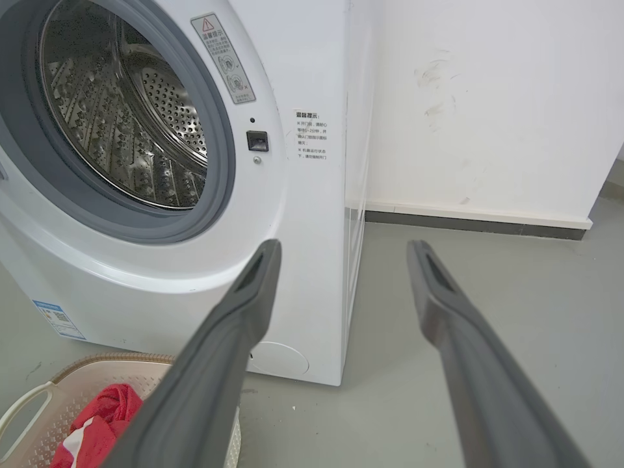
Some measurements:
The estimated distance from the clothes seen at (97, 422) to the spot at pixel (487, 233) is 104 centimetres.
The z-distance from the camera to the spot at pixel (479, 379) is 7 centimetres.
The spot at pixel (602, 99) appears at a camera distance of 71 centimetres.
